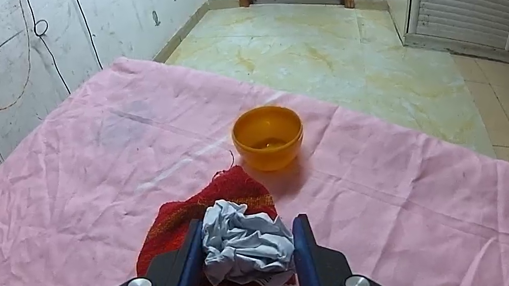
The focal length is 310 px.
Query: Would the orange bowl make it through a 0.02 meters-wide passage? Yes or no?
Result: No.
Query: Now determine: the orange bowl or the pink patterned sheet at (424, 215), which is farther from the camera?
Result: orange bowl
